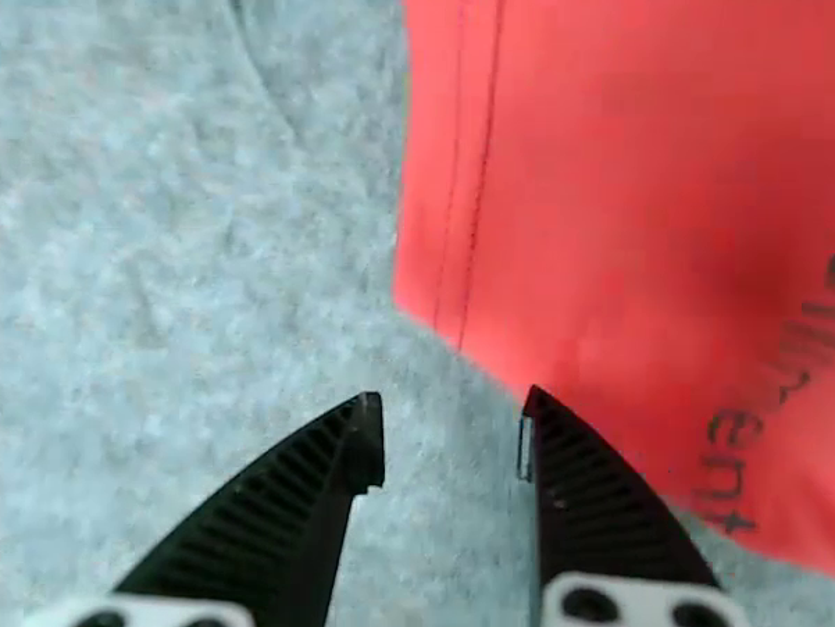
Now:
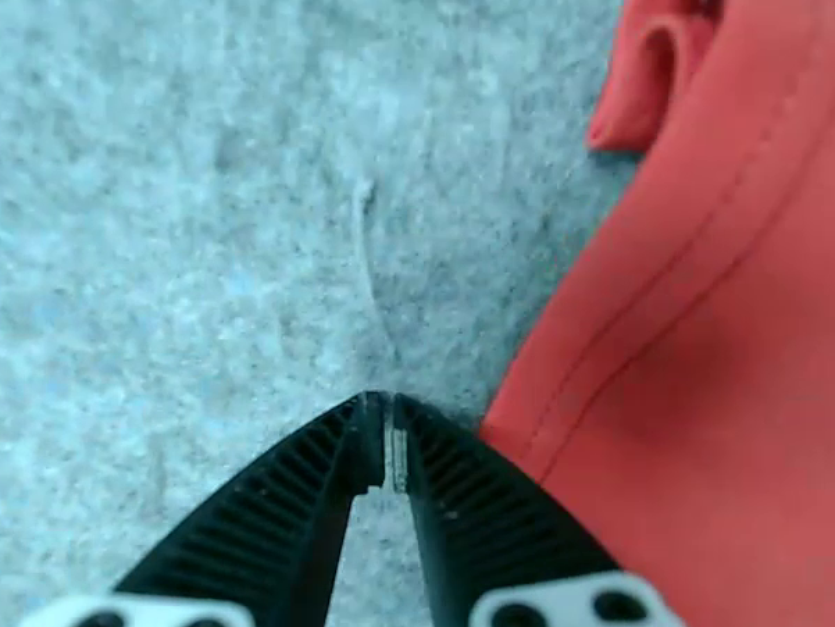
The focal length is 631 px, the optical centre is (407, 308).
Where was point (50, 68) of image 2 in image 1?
out of view
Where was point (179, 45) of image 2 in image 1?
out of view
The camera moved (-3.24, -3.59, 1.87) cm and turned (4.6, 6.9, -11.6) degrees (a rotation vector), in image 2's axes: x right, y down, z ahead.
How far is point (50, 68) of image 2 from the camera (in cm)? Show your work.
In image 1: out of view, so can't triangulate
Depth by eye ≈ 10.1 cm
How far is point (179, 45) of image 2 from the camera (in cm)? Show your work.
In image 1: out of view, so can't triangulate
Depth by eye ≈ 10.0 cm
